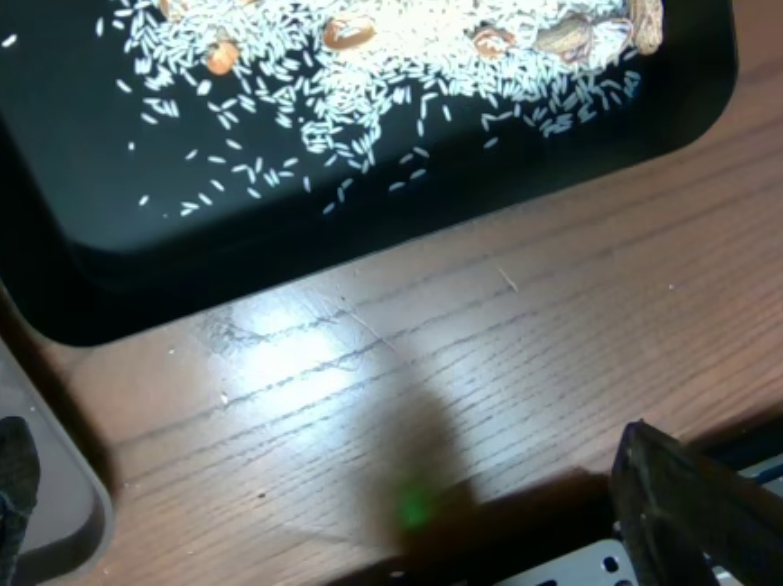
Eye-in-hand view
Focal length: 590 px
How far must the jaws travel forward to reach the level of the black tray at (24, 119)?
Close to 6.5in.

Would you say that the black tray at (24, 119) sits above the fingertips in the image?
Yes.

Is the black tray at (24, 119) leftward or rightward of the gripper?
Left, I think.

